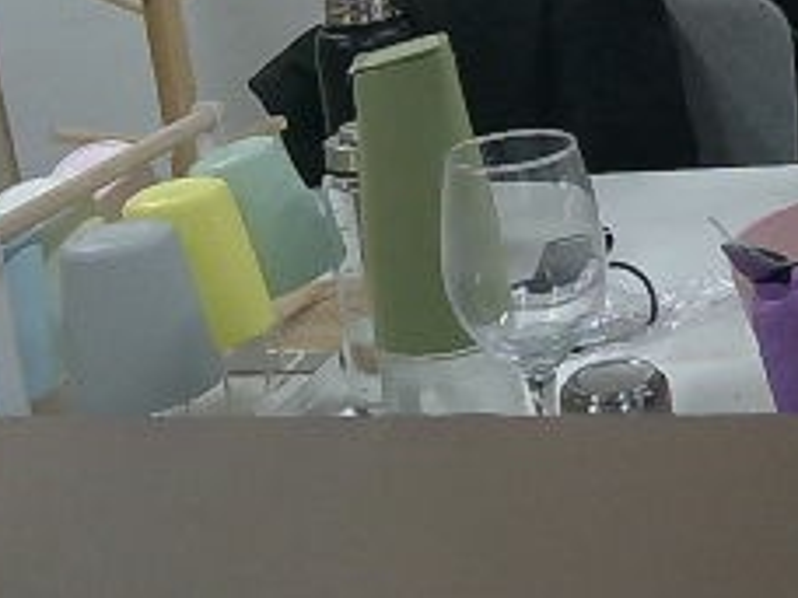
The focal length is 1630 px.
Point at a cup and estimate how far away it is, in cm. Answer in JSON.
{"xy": [141, 354], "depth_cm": 79.2}
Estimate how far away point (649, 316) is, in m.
1.028
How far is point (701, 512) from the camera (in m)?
0.576
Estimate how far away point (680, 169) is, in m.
1.464
